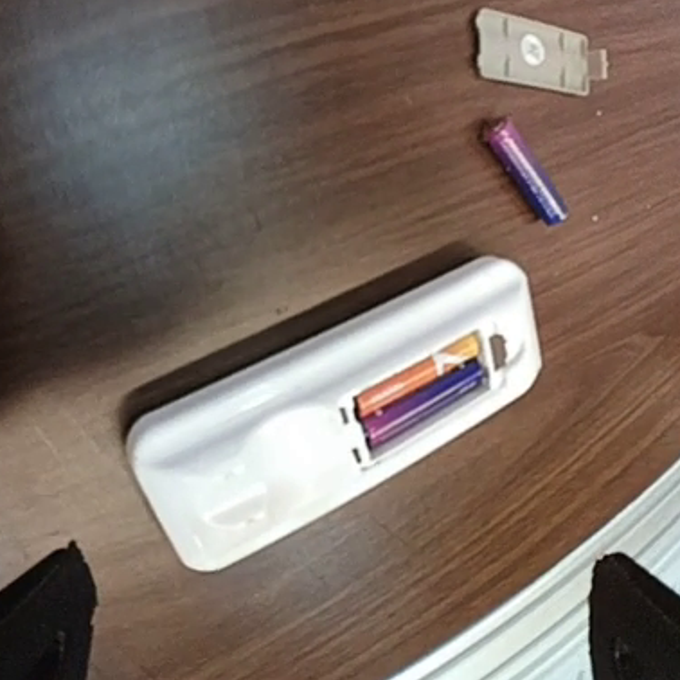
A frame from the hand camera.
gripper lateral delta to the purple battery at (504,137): right: 5.3 cm
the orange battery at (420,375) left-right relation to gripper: right
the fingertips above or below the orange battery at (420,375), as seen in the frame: below
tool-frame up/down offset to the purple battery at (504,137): up: 5.1 cm
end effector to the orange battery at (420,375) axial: 8.2 cm
